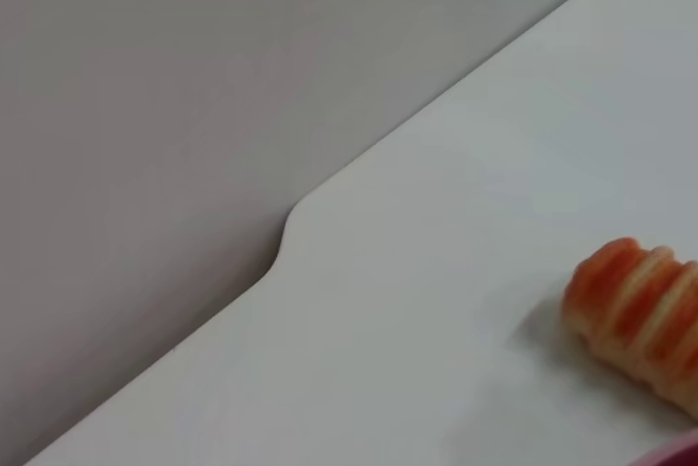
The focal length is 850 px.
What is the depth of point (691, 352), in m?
0.324
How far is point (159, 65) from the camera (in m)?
0.317
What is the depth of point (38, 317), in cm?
34.1
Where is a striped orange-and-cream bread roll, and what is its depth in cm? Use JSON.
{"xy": [650, 325], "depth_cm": 33.2}
